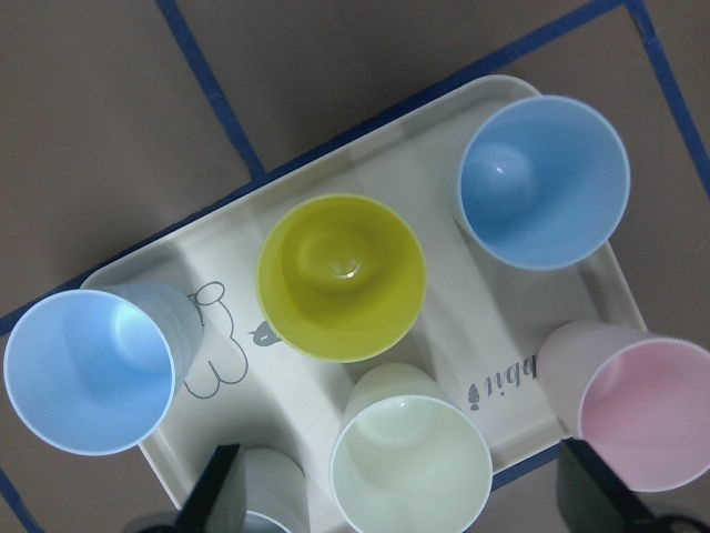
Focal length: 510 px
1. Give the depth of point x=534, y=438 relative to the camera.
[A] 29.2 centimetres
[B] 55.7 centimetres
A
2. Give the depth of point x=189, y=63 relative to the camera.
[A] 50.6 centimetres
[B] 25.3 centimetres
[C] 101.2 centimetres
B
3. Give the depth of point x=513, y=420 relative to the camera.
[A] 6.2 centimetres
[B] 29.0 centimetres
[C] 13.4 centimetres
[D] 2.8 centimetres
B
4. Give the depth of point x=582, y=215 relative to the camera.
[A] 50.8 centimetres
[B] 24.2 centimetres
B
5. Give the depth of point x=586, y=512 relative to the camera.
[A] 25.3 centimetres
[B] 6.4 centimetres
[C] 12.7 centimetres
C
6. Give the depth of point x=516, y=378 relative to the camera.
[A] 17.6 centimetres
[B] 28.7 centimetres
B
